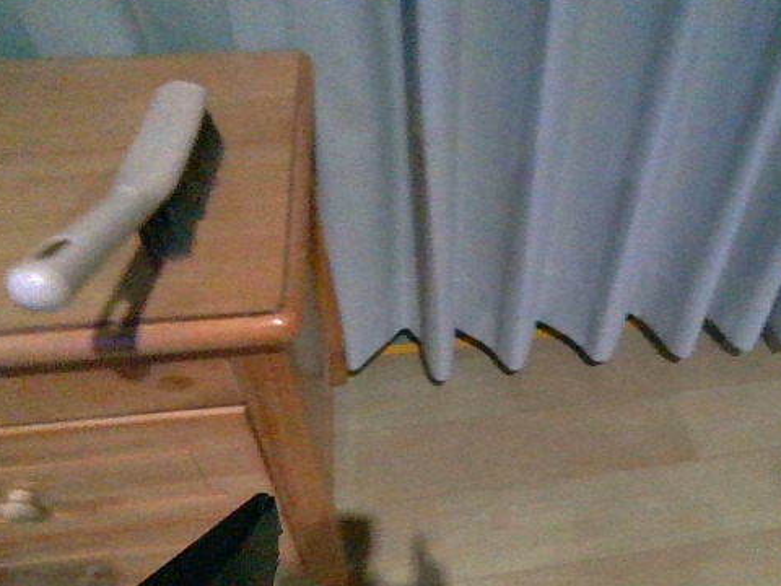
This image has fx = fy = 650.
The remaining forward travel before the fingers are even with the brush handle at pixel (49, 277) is 0.185m.
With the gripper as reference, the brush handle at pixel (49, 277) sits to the left.
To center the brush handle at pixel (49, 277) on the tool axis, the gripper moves 0.197m to the left and 0.034m down.
